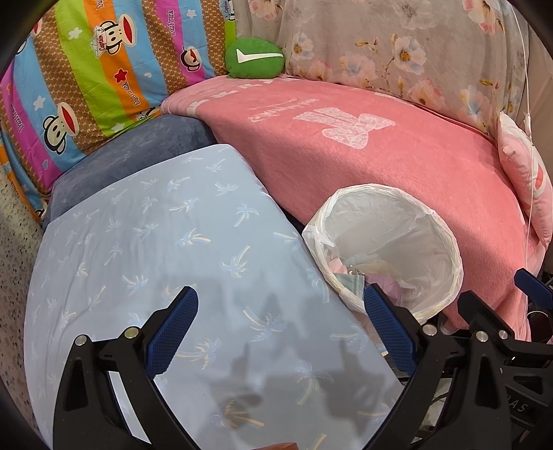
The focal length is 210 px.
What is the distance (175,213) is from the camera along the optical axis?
1.146 ft

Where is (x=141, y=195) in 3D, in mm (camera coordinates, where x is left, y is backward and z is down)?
(308, -390, -68)

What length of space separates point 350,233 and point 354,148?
0.179 meters

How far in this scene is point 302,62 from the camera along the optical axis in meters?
0.911

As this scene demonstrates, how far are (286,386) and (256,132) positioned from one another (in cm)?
54.5

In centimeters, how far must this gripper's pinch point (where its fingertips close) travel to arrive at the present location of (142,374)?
9.7

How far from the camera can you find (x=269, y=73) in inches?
39.15

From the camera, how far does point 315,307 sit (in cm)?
23.5

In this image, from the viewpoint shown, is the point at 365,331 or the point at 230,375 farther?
the point at 365,331

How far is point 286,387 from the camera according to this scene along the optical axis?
0.573ft

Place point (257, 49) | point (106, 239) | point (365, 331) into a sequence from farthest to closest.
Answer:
point (257, 49) > point (106, 239) > point (365, 331)

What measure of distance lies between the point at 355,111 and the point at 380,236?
0.414 metres

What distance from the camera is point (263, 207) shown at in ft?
1.152

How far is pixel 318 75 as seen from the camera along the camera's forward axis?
94.7 cm

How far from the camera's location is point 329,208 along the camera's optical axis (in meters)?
0.322

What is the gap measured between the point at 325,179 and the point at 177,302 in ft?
1.349

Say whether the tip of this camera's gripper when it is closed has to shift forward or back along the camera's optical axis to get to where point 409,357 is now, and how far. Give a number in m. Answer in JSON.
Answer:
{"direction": "back", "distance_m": 0.070}

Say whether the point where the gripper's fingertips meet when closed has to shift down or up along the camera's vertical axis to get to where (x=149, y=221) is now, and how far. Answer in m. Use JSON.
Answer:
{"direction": "up", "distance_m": 0.043}

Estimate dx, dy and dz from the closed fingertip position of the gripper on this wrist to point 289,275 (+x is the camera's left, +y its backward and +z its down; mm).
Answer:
(-11, -135, 27)

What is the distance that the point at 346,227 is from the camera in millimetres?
414

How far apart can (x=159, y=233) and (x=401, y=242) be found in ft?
1.508

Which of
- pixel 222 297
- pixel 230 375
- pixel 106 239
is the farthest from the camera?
pixel 106 239

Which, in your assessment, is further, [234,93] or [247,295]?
[234,93]

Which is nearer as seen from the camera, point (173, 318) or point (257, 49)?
point (173, 318)

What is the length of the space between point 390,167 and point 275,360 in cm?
37.6

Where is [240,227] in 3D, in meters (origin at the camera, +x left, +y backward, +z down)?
(0.063, -0.324, 0.001)

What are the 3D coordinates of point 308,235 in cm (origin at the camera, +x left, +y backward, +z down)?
(-3.7, -28.7, 1.2)
